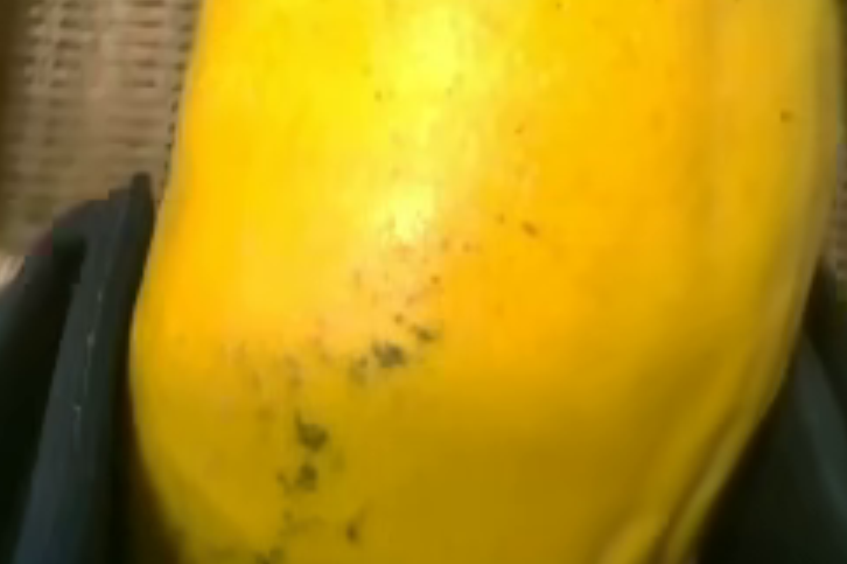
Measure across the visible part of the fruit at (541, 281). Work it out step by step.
Physical span ≈ 5.5 cm
Endpoints: (164, 205), (795, 333)
Span in pixels = √((795 - 164)² + (333 - 205)²) = 644 px
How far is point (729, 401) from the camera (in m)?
0.10
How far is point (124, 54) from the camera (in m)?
0.29
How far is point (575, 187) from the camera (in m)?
0.08
